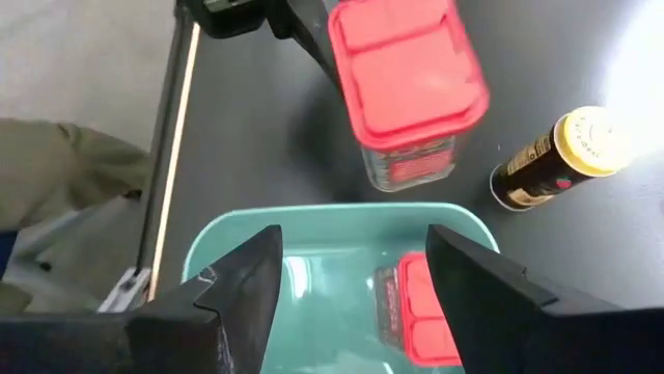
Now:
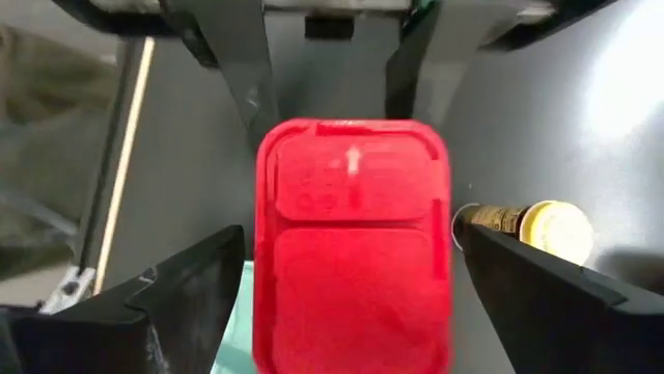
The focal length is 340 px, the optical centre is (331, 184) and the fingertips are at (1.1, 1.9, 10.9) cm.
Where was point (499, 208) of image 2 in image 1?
[529, 143]
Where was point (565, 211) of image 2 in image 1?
[595, 111]
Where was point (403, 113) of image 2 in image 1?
out of view
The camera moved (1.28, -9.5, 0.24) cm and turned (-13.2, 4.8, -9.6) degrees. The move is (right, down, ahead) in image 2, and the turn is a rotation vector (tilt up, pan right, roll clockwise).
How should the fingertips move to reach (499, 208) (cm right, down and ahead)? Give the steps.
Same point in image 1: (529, 143)
Lens distortion: small
With the camera's turn undone = (529, 143) rotated by (13.2, -4.8, 9.6) degrees = (511, 96)
Shift in y = 96 − 208 = -112 px
Pixels from centre = 96 − 184 = -88 px
Depth = (focal length × move down − pixels from centre × move ahead) ÷ shift = (340 × (-9.5) − (-88) × 0.24) ÷ (-112) = (-3230 − (-21.12)) ÷ (-112) = -3208.88 ÷ (-112) = 28.7 cm
Right of the camera ≈ 14.4 cm
Down from the camera ≈ 2.0 cm
Offset = (right, down, depth) − fingertips = (14.4, 2.0, 28.7) − (1.1, 1.9, 10.9) = (13.3, 0.1, 17.8) cm
Would the fingertips close on that exact spot? no
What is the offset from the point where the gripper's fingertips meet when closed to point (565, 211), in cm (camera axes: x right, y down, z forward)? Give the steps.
Same point in image 1: (595, 111)
Lens distortion: small
With the camera's turn undone = (595, 111) rotated by (13.2, -4.8, 9.6) degrees = (581, 76)
Shift in y = 76 − 211 = -135 px
Pixels from centre = 76 − 184 = -108 px
Depth = (focal length × move down − pixels from centre × move ahead) ÷ shift = (340 × (-9.5) − (-108) × 0.24) ÷ (-135) = (-3230 − (-25.92)) ÷ (-135) = -3204.08 ÷ (-135) = 23.7 cm
Right of the camera ≈ 16.6 cm
Down from the camera ≈ 1.9 cm
Offset = (right, down, depth) − fingertips = (16.6, 1.9, 23.7) − (1.1, 1.9, 10.9) = (15.5, 0.0, 12.8) cm
Would the fingertips close on that exact spot? no
